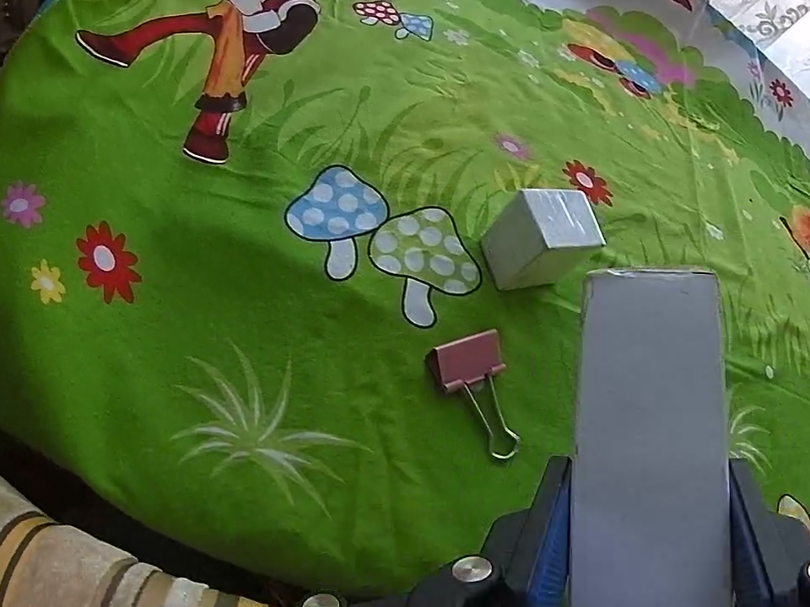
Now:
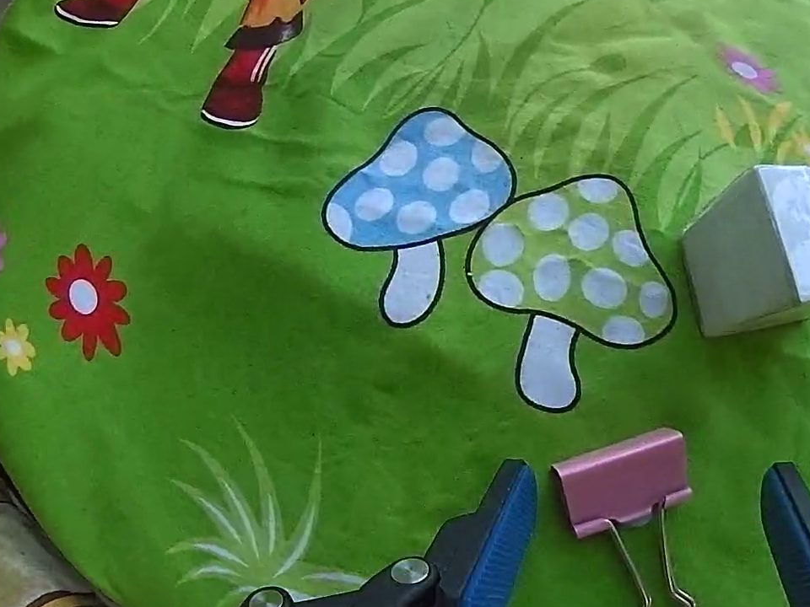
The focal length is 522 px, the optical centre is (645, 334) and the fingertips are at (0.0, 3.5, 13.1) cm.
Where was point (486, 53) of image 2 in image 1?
[365, 135]
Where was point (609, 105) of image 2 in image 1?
[435, 168]
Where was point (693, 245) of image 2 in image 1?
[487, 242]
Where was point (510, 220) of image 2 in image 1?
[388, 229]
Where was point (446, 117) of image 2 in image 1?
[346, 171]
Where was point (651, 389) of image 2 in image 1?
[473, 317]
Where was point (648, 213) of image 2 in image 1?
[461, 227]
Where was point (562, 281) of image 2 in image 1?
[419, 261]
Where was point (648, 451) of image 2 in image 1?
[480, 338]
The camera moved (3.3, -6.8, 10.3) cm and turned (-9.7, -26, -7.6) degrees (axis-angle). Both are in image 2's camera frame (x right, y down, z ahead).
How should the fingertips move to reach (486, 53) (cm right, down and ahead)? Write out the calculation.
Same point in image 1: (365, 135)
Lens distortion: too large to triangulate
Depth ≈ 14.7 cm
Right of the camera ≈ -5.2 cm
Down from the camera ≈ -9.2 cm
From the fingertips = (right, down, depth) - fingertips = (-5.2, -9.2, 14.7) - (0.0, 3.5, 13.1) = (-5.2, -12.7, 1.6) cm
Between the fingers? no
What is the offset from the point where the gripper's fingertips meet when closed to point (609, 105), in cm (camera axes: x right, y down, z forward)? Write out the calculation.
Same point in image 1: (435, 168)
Lens distortion: too large to triangulate
Depth ≈ 15.8 cm
Right of the camera ≈ -1.2 cm
Down from the camera ≈ -7.5 cm
From the fingertips = (right, down, depth) - fingertips = (-1.2, -7.5, 15.8) - (0.0, 3.5, 13.1) = (-1.2, -11.0, 2.7) cm
Between the fingers? no
